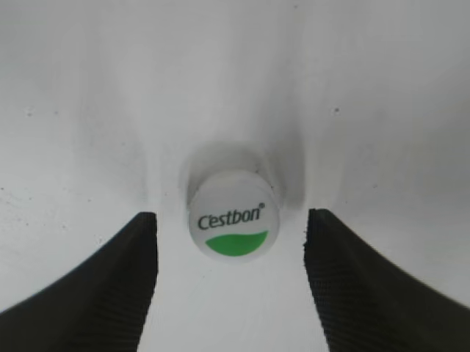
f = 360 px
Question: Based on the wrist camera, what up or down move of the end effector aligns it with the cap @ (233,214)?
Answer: Up: 1.0 centimetres

